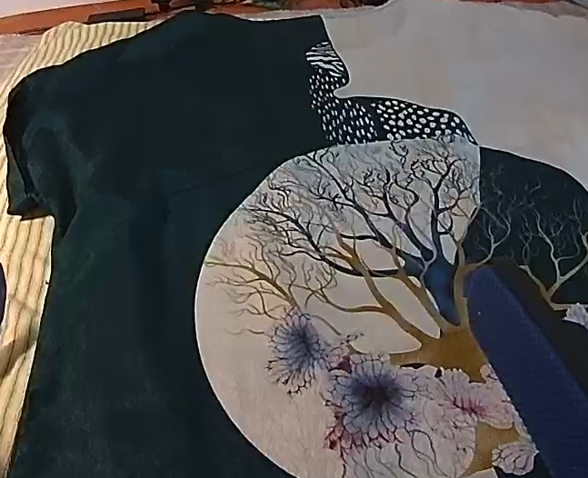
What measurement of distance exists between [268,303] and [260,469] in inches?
3.88

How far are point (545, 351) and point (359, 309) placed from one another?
230mm

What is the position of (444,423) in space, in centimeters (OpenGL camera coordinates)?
(7.5, -9.5, -26.4)

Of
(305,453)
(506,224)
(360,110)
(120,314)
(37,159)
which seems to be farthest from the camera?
(360,110)

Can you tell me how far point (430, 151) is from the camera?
40.3 cm

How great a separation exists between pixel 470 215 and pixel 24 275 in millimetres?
290

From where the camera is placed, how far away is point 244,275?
330 mm

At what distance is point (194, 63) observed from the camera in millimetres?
490

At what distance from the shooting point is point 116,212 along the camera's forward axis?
1.166 feet

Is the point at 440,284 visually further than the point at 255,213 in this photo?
No

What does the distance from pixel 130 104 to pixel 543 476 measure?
403 mm

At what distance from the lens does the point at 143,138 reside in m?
0.41

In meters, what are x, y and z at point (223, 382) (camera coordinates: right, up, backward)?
(-0.035, -0.075, -0.284)

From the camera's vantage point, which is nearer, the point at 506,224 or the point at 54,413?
the point at 54,413

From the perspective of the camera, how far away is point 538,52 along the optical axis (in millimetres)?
504

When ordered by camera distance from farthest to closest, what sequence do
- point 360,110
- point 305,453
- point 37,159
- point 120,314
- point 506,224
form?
point 360,110 → point 37,159 → point 506,224 → point 120,314 → point 305,453

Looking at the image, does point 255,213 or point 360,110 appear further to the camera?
point 360,110

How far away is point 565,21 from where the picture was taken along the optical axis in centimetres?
53.3

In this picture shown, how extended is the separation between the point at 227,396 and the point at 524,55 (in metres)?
0.42

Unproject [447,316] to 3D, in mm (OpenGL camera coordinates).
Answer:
(87, -47, -309)

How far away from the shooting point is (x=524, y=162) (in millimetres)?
393

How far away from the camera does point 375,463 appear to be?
252 mm

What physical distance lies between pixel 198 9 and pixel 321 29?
16.1 cm
